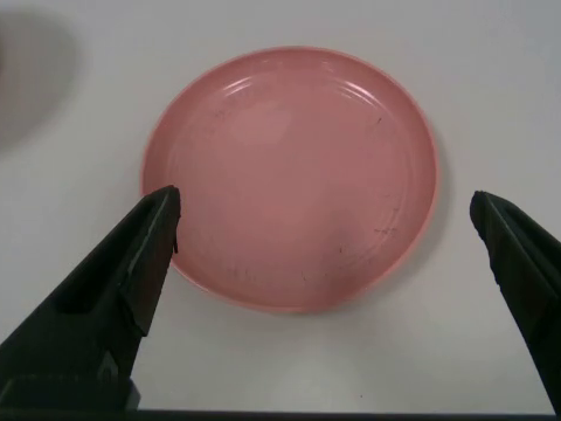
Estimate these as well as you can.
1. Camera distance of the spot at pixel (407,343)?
roughly 21 cm
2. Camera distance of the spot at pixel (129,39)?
roughly 34 cm
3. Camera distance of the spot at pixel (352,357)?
roughly 21 cm
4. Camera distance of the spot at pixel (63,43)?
roughly 34 cm
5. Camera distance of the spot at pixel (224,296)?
roughly 21 cm
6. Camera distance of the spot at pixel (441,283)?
roughly 23 cm
